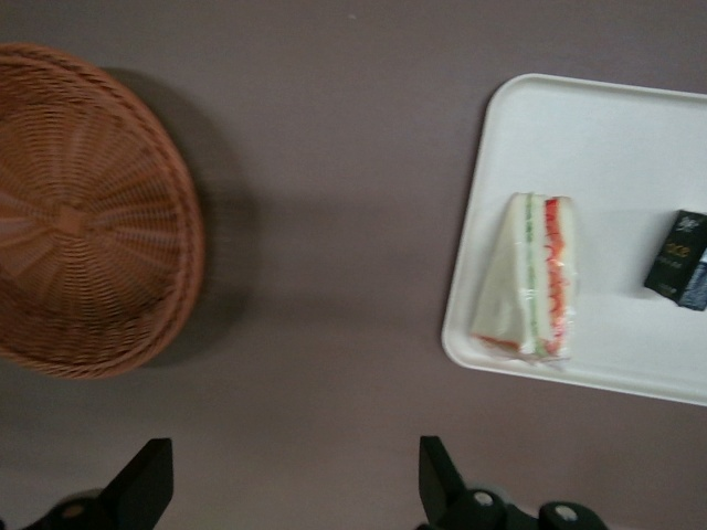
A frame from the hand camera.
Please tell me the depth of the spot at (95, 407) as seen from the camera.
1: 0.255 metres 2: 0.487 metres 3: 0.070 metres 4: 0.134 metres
2
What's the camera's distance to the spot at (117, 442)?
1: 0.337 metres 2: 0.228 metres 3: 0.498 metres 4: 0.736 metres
3
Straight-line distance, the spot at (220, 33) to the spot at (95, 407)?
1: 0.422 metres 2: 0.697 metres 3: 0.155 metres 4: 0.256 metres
1
